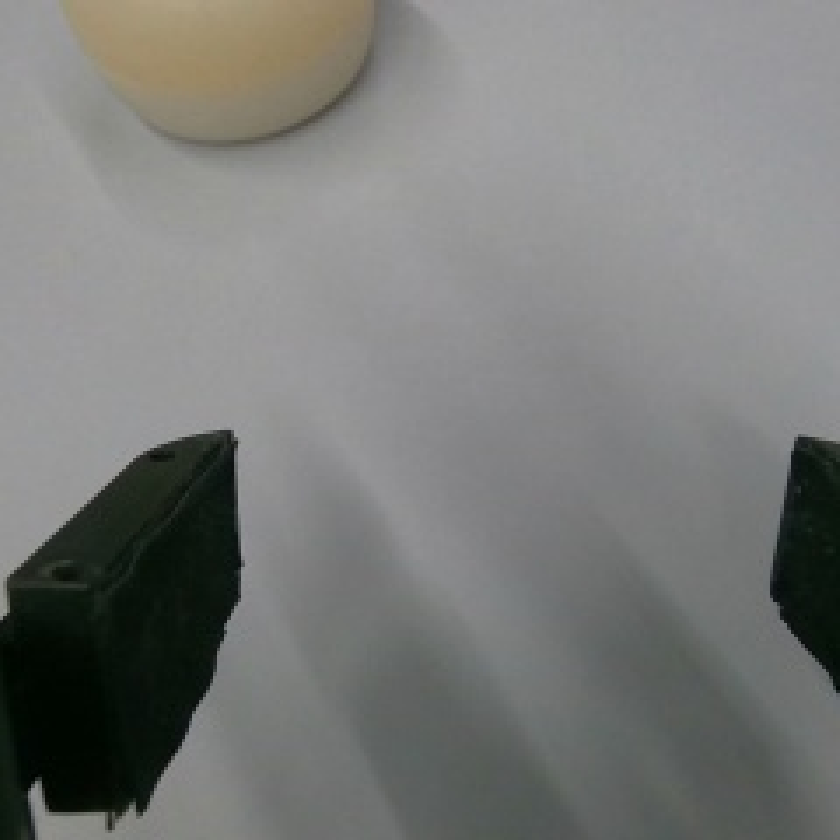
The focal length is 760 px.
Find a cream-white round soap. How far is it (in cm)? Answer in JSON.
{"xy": [225, 68], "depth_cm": 15.0}
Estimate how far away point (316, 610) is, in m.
0.13
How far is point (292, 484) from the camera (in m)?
0.14
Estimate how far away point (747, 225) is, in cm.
15.2
